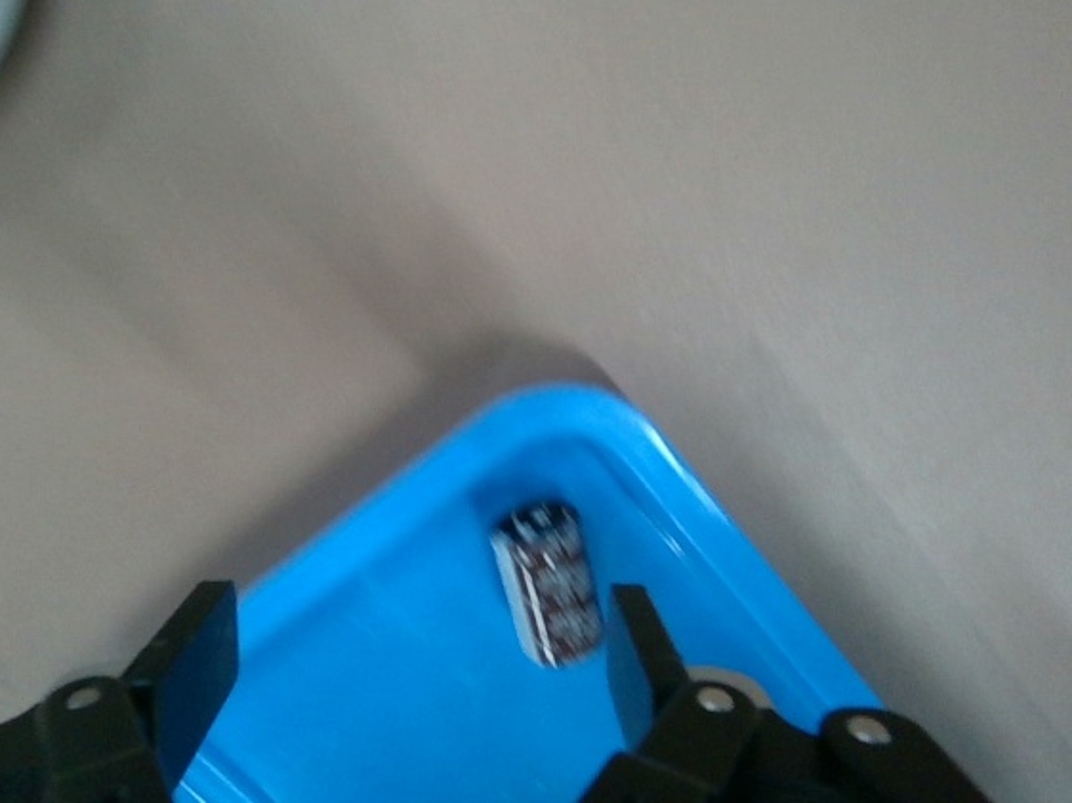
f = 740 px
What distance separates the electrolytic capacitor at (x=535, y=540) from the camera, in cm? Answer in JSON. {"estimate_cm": 23.0}
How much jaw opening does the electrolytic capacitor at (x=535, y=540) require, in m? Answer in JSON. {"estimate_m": 0.027}
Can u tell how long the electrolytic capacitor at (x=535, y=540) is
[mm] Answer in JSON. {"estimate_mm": 52}
